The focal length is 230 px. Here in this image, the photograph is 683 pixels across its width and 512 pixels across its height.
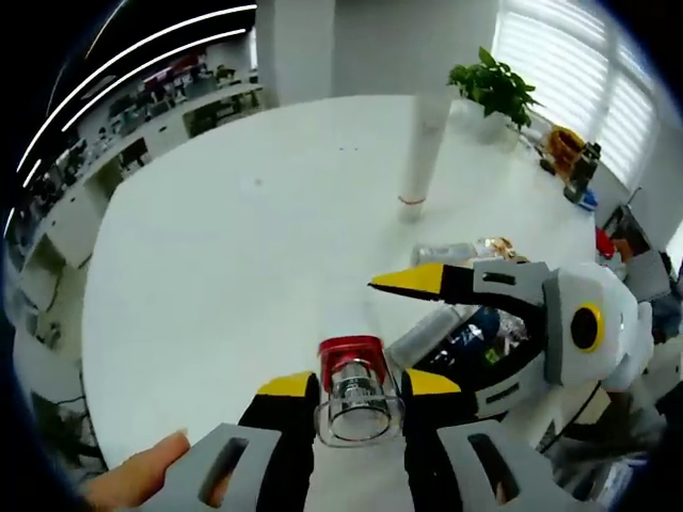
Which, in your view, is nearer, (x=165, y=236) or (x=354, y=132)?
(x=165, y=236)

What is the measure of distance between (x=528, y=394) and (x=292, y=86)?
9.234ft

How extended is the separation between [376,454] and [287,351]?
13.4 cm

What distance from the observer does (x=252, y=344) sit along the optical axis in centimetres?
21.0

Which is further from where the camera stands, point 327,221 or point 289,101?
point 289,101

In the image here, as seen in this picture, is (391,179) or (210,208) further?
(391,179)

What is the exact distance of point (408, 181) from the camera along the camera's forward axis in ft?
0.900

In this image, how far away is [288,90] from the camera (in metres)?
1.819

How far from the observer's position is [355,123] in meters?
0.583

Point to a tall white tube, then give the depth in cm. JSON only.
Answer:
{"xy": [422, 144], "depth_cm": 22.6}

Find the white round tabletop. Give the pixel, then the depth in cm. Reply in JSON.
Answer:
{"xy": [235, 245], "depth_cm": 28.4}

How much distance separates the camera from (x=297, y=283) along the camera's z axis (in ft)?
0.838

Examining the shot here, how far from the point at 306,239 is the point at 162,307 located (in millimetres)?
226

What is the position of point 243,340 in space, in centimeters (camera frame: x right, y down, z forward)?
(-11.5, 7.4, 21.1)

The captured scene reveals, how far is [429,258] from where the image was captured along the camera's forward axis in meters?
0.252

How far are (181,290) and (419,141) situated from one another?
13.88 inches

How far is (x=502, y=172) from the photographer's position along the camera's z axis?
0.481m

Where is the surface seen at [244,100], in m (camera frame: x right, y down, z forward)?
(-1.537, -2.413, 2.276)

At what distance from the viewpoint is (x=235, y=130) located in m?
0.575
